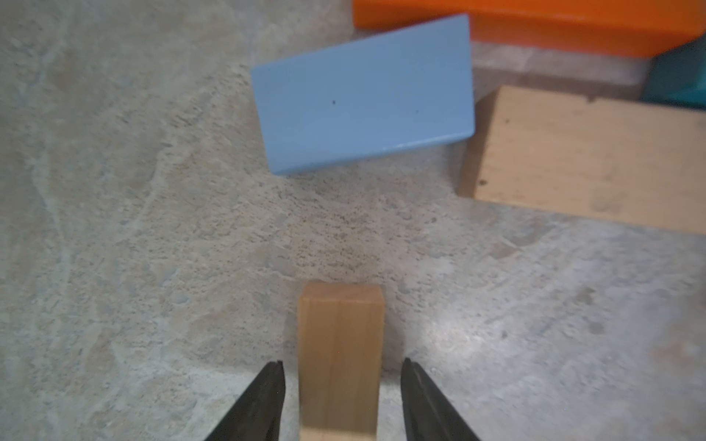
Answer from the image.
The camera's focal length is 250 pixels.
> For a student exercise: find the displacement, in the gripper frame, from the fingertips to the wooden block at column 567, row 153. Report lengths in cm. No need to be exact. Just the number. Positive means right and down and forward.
+6, -8, +1
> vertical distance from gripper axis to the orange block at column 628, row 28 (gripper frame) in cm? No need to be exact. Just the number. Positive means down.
-10
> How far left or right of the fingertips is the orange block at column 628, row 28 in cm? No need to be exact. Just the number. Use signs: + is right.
+7
